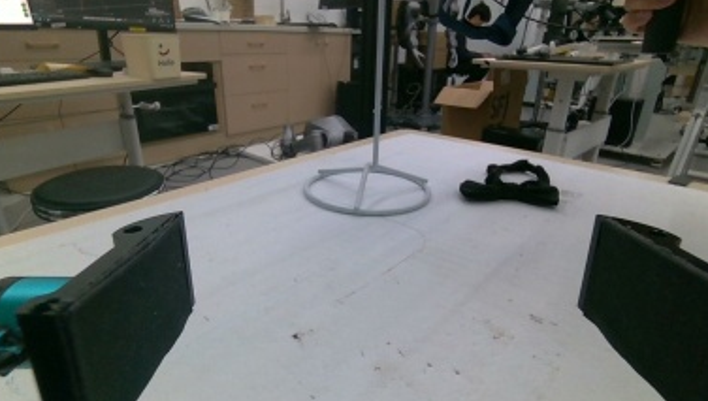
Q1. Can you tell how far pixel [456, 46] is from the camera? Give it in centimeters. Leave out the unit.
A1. 356.6

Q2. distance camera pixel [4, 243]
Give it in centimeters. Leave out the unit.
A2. 35.8

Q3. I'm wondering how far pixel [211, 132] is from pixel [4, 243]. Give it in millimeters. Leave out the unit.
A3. 2559

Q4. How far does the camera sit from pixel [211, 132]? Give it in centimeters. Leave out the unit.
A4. 277.9

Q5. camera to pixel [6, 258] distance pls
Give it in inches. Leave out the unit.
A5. 11.7

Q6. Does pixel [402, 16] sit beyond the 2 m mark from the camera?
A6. Yes

